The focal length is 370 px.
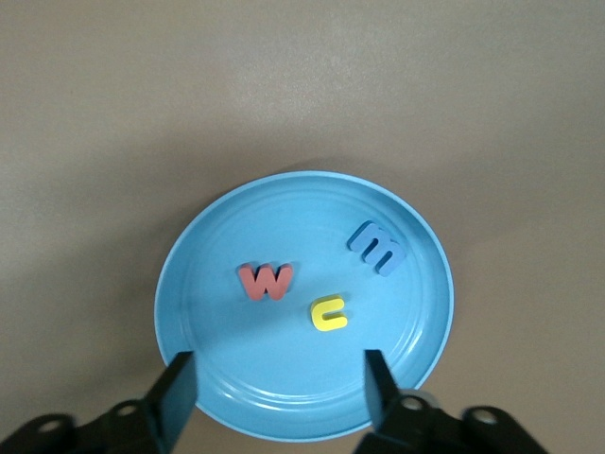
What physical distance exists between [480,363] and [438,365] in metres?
0.036

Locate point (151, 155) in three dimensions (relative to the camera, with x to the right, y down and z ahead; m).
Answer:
(-0.095, -0.045, 0.227)

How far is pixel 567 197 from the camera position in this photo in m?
0.261

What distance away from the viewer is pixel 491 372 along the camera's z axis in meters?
0.295

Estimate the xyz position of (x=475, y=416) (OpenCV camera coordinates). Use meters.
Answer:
(0.048, 0.053, 0.102)

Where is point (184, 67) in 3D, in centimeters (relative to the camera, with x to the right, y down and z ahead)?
(-7.1, -9.5, 21.6)

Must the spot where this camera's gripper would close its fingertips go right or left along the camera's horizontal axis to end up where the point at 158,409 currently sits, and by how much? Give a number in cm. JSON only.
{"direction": "left", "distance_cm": 3.6}

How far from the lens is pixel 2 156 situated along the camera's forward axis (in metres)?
0.218

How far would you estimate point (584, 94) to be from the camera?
0.795 ft

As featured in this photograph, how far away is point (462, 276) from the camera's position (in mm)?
269

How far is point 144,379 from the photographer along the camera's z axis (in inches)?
10.46

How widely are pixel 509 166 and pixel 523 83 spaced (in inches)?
2.13

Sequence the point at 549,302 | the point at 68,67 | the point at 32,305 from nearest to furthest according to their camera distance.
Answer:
the point at 68,67
the point at 32,305
the point at 549,302

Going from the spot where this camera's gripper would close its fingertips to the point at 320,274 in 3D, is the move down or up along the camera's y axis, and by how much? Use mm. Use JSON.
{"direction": "up", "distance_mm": 28}

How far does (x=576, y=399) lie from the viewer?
0.310 metres

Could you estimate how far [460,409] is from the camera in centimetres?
30.2

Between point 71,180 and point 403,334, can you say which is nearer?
point 71,180

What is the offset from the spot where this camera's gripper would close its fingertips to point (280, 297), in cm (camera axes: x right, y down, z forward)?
(-0.6, -1.3, 8.4)

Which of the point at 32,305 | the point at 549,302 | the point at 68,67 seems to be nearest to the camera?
the point at 68,67

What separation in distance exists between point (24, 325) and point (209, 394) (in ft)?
0.440

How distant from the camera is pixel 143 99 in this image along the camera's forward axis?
0.715 feet

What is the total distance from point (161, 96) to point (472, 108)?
197 mm

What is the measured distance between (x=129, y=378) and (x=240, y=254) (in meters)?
0.127

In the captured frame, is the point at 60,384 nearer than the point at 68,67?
No

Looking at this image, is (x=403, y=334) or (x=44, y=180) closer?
(x=44, y=180)

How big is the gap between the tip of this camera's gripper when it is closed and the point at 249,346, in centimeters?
10.4
